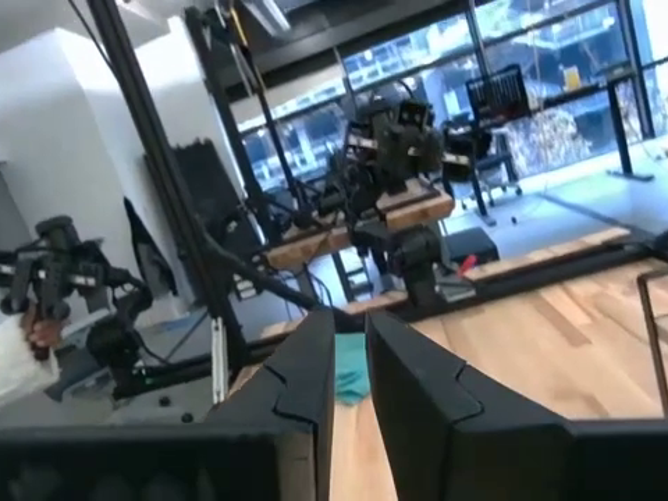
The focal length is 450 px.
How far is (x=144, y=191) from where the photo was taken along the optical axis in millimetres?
4317

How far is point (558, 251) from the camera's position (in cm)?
87.6

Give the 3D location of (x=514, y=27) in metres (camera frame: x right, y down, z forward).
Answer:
(1.695, -2.104, 4.310)

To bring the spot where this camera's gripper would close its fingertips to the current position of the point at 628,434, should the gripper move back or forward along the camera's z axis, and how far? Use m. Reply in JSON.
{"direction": "back", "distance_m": 0.071}

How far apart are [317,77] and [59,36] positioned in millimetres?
2315

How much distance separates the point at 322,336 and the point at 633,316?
0.653 m

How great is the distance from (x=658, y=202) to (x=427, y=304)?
3.706 meters

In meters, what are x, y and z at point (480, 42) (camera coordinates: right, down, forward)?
(1.385, -1.967, 4.322)

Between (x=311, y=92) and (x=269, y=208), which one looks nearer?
(x=269, y=208)

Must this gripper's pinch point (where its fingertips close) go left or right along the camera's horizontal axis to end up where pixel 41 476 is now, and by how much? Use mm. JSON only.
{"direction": "left", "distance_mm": 30}

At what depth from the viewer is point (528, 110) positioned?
422.7 cm

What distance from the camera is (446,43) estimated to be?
4.356m

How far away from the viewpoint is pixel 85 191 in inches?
156.22

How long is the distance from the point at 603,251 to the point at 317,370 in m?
0.850

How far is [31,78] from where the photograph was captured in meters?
3.832

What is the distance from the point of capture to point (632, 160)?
14.794 feet

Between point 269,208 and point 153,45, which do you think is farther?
point 153,45

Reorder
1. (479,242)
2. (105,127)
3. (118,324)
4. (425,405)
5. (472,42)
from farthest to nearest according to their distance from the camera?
(472,42)
(105,127)
(479,242)
(118,324)
(425,405)

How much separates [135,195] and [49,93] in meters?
1.115

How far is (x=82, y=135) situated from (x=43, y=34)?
0.935 m

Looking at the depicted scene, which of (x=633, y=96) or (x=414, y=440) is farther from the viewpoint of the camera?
(x=633, y=96)

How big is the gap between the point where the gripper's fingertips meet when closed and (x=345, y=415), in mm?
525

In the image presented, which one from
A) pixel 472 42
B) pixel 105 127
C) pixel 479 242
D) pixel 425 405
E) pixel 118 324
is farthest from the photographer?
pixel 472 42

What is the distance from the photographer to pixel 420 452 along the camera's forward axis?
7.4cm

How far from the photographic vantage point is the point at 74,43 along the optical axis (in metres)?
3.955

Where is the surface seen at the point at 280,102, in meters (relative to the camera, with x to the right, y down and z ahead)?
(-0.540, -1.484, 4.530)

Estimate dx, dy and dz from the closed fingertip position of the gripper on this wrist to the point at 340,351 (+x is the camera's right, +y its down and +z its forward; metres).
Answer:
(0.003, 0.146, 0.633)
